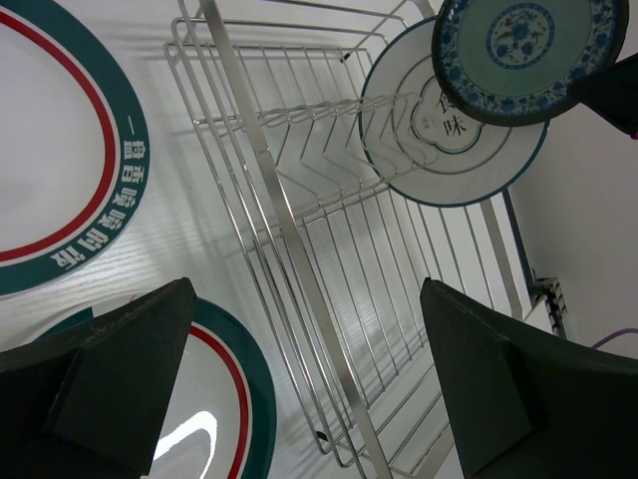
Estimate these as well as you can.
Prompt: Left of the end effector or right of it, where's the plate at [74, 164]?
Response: Left, no doubt.

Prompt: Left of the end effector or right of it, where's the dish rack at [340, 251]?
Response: Right, no doubt.

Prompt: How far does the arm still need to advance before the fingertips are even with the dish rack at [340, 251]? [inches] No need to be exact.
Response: 7 in from the fingertips.

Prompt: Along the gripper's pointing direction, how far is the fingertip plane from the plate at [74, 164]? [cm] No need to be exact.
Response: 12 cm or so.

